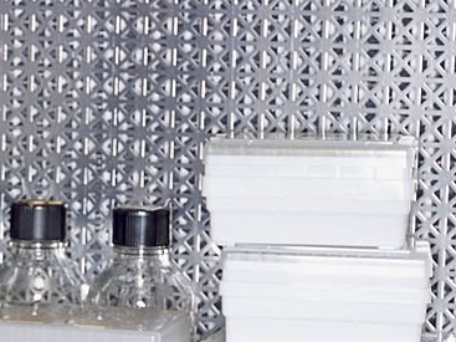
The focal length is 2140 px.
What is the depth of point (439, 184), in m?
1.329
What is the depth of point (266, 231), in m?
1.185
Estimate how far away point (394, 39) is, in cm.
132.9
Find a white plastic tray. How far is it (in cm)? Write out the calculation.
Pixel: (310, 189)
Edges: (205, 189), (414, 189)
Size in pixels = 414 - 205 = 209 px
Real size ≈ 11.5 cm
Distance = focal length × real size / size in pixels = 2140 × 11.5 / 209 = 117.8 cm
